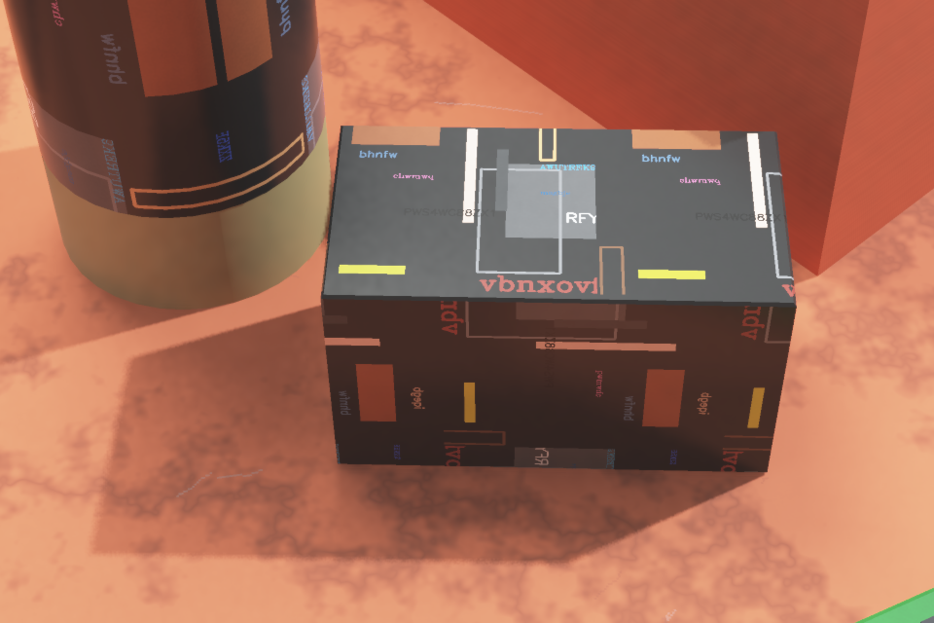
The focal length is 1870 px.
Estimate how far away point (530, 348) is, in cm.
49.3
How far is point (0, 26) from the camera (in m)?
0.667
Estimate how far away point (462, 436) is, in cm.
52.2
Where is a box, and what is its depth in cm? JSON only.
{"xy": [556, 298], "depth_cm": 48.0}
